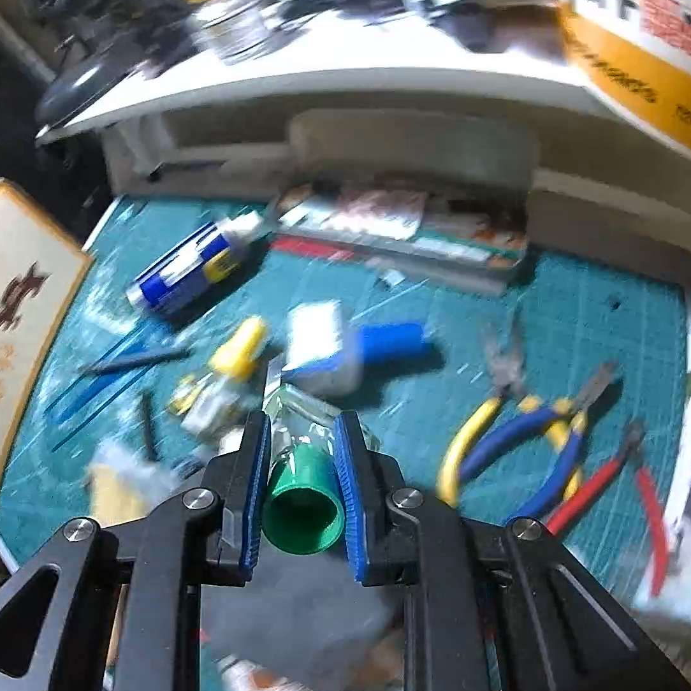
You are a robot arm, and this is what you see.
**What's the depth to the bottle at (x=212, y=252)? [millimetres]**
291 millimetres

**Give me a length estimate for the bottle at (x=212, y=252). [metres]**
0.123 metres

